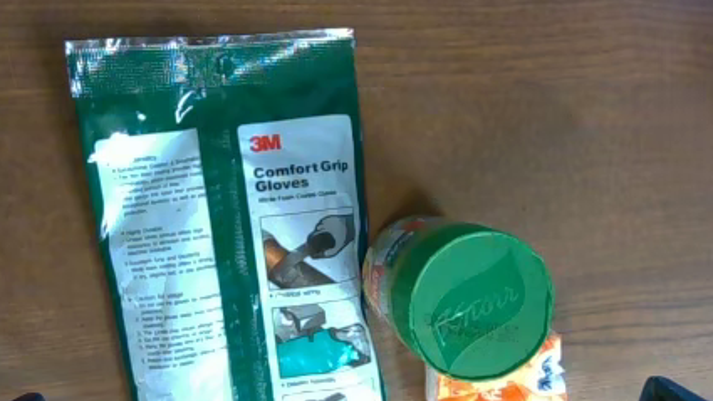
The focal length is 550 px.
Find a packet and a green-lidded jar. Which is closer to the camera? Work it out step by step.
Packet: pixel (220, 116), depth ≈ 27.2 cm
Green-lidded jar: pixel (458, 286), depth ≈ 22.5 cm
Depths: 22.5 < 27.2
Answer: green-lidded jar
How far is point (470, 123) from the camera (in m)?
0.307
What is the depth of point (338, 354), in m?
0.291
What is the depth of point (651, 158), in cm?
32.9
